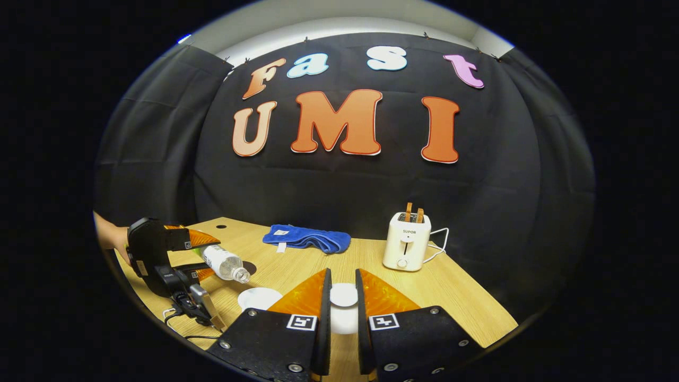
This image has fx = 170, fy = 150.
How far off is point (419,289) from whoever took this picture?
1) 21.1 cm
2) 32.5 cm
2

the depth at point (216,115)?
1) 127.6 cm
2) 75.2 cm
2

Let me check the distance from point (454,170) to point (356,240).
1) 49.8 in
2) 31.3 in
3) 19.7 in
3

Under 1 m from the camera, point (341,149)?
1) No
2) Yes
2

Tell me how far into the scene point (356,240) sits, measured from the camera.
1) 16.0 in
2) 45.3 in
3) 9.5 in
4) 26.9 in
4

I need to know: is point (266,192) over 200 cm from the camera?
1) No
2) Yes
1

